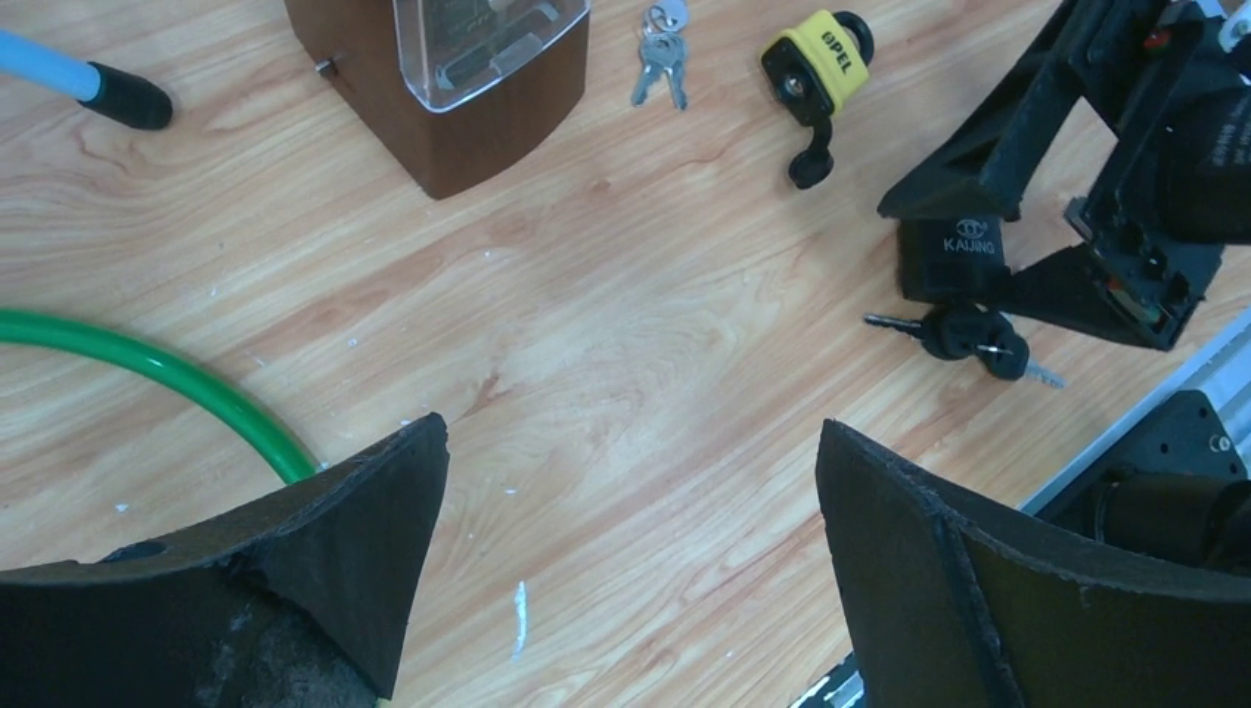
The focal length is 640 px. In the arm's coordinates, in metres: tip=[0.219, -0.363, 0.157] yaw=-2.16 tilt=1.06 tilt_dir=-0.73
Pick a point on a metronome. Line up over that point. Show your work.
Metronome: at (458, 73)
Spot straight below the gripper: (550, 445)
Offset right in the image ≈ -0.047 m
Offset up in the image ≈ 0.126 m
Image right, in the arm's axes = (cos(yaw), sin(yaw)) = (cos(-2.16), sin(-2.16)) = (-0.556, -0.831)
Image up, in the arm's axes = (-sin(yaw), cos(yaw)) = (0.831, -0.556)
Move = offset right × image right + offset up × image up = -0.047 × (-0.556, -0.831) + 0.126 × (0.831, -0.556) = (0.131, -0.031) m
Target = tip + move = (0.219, -0.363) + (0.131, -0.031) = (0.350, -0.394) m
Distance to move = √(0.131² + (-0.031)²) = 0.135 m
Lined up to begin with (within 0.02 m)? 0.135 ≥ 0.02, so no
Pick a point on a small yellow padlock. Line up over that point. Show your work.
Small yellow padlock: at (819, 55)
Spot straight below the gripper: (550, 445)
Offset right in the image ≈ 0.121 m
Offset up in the image ≈ 0.192 m
Image right, in the arm's axes = (cos(yaw), sin(yaw)) = (cos(-2.16), sin(-2.16)) = (-0.556, -0.831)
Image up, in the arm's axes = (-sin(yaw), cos(yaw)) = (0.831, -0.556)
Move = offset right × image right + offset up × image up = 0.121 × (-0.556, -0.831) + 0.192 × (0.831, -0.556) = (0.092, -0.207) m
Target = tip + move = (0.219, -0.363) + (0.092, -0.207) = (0.311, -0.570) m
Distance to move = √(0.092² + (-0.207)²) = 0.227 m
Lined up to begin with (within 0.02 m)? 0.227 ≥ 0.02, so no
